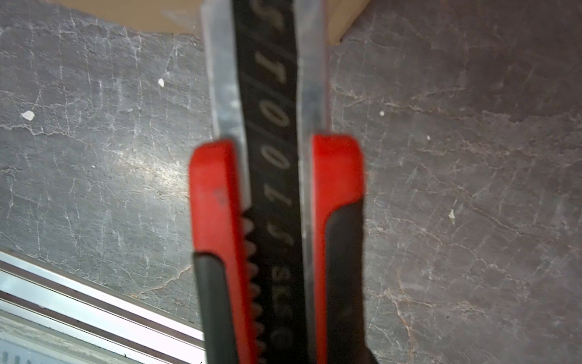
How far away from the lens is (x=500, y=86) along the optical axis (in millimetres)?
202

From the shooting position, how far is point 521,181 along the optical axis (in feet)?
0.72

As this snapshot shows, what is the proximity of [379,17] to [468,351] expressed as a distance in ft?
0.91

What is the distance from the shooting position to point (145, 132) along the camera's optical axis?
0.21 metres

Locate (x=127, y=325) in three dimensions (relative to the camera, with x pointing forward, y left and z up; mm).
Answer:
(261, 151, -125)

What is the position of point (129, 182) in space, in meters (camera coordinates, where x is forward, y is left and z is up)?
(0.225, 0.124, -0.001)

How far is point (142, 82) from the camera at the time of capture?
0.677 ft

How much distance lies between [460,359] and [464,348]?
0.01 metres

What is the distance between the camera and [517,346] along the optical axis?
0.848 feet

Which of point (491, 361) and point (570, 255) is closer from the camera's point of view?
point (570, 255)

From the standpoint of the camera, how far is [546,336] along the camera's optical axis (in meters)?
0.26

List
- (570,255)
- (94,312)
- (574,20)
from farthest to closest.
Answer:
(94,312), (570,255), (574,20)

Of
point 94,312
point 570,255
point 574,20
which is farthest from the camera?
point 94,312

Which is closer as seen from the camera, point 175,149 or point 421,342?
point 175,149

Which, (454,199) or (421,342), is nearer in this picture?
(454,199)

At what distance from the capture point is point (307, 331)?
59 mm

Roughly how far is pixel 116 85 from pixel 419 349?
324mm

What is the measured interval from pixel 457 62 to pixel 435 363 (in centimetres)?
24.6

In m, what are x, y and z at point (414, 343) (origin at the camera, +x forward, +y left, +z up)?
(0.260, -0.114, -0.141)

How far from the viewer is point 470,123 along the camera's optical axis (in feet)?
0.69

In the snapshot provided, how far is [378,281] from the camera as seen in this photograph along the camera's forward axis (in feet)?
0.80

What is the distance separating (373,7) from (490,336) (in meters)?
0.28

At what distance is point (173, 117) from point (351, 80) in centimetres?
12.8
